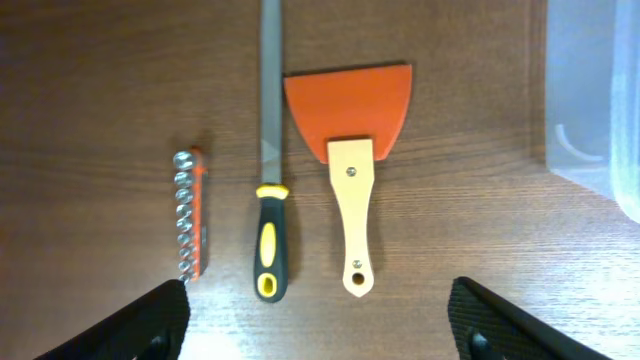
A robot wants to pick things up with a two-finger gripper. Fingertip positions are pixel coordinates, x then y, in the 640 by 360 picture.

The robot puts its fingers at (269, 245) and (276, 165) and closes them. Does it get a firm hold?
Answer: No

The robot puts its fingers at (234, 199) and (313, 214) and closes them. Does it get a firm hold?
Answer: Yes

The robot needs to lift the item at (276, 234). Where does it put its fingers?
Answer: [[248, 185], [301, 187]]

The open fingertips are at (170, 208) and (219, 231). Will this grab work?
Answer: Yes

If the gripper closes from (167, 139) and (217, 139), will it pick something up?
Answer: No

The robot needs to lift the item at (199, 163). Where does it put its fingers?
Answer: [[171, 212], [218, 217]]

